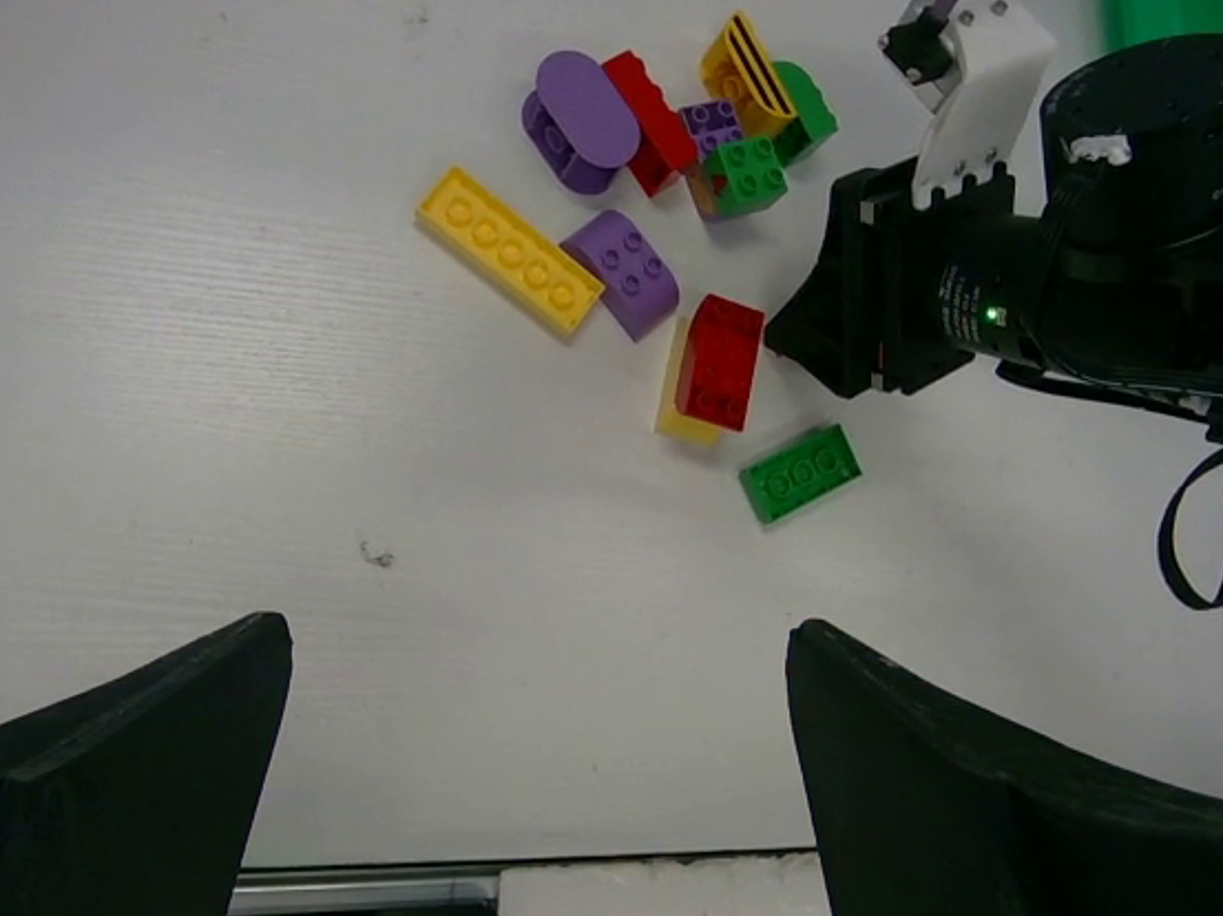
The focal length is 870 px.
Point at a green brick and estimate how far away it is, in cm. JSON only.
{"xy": [817, 465], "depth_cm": 45.6}
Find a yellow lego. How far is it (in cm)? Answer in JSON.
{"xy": [467, 217], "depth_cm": 41.5}
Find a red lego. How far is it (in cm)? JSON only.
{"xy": [669, 147], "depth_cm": 42.6}
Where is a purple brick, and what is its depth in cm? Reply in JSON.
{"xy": [609, 246], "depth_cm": 42.5}
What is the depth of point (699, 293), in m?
0.458
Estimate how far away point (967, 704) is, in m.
0.102
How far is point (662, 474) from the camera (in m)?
0.443
